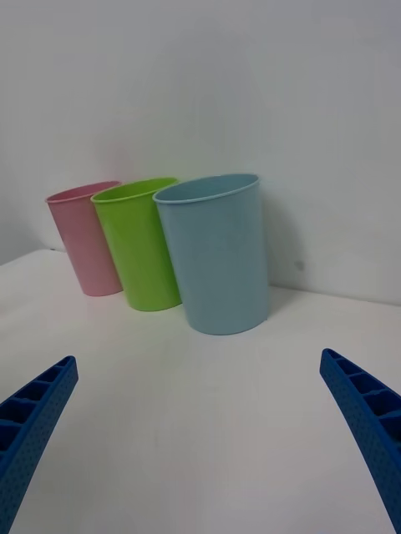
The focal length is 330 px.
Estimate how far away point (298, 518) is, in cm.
27.1
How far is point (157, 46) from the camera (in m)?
0.56
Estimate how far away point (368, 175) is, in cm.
45.7
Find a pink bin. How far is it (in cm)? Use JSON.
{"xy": [77, 221], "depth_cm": 65.5}
